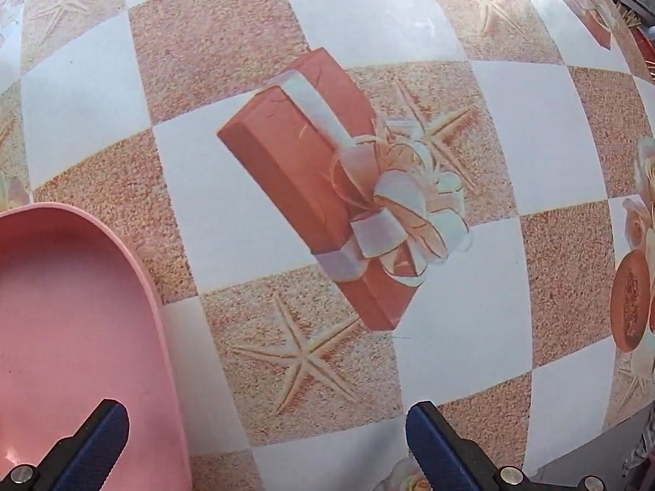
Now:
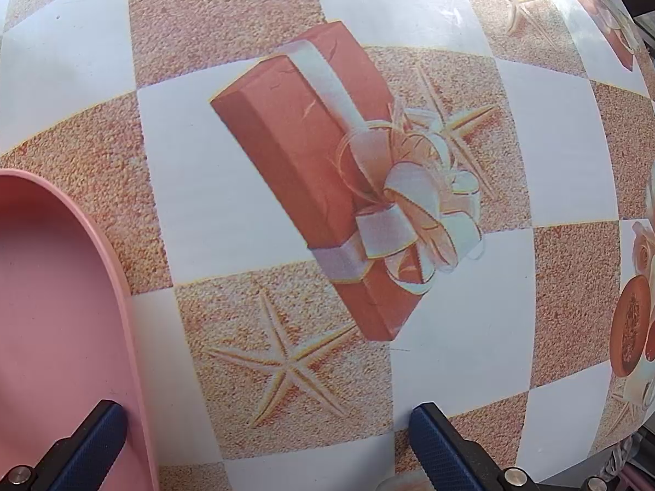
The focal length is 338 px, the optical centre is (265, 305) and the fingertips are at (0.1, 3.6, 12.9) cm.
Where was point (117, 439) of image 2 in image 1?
[121, 436]
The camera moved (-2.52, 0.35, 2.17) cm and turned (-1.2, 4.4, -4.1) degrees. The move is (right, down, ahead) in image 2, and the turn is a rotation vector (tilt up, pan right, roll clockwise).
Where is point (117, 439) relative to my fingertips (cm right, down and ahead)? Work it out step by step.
Same point in image 1: (121, 436)
Lens distortion: too large to triangulate
Estimated depth ≈ 10.9 cm
Right of the camera ≈ -5.4 cm
Down from the camera ≈ 4.9 cm
Offset = (right, down, depth) − fingertips = (-5.4, 4.9, 10.9) − (0.1, 3.6, 12.9) = (-5.5, 1.3, -2.0) cm
If I closed now, would that point be between the fingertips? no
